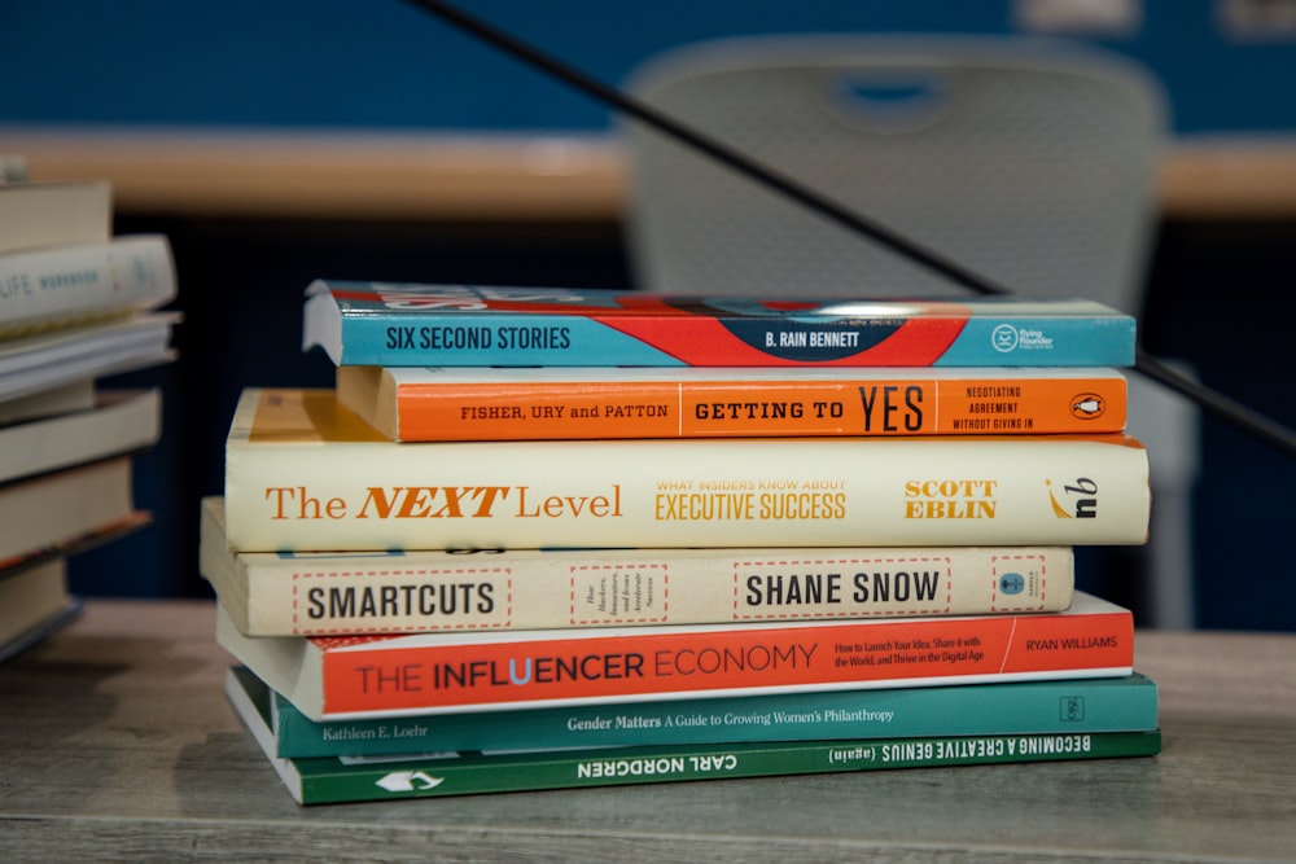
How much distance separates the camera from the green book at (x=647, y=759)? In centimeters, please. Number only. 58.4
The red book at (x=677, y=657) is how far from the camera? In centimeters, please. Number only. 58.0
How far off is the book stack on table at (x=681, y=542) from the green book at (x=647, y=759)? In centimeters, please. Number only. 5.6
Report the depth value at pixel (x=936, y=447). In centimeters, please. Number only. 59.9
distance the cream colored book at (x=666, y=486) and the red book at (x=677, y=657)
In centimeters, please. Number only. 4.4
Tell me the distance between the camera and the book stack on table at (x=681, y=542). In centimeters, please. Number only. 58.6
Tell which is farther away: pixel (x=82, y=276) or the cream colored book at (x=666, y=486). pixel (x=82, y=276)
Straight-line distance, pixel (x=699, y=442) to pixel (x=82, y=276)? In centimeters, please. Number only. 20.6
